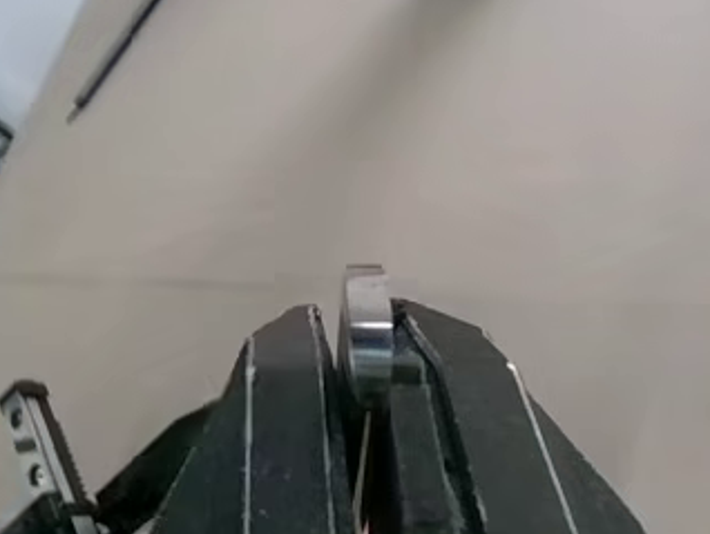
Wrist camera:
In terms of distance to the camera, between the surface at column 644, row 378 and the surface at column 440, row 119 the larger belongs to the surface at column 440, row 119.
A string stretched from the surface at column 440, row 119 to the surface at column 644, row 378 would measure 153 millimeters.
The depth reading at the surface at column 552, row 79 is 339 millimeters.
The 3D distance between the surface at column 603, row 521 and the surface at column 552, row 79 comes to 293 millimeters.
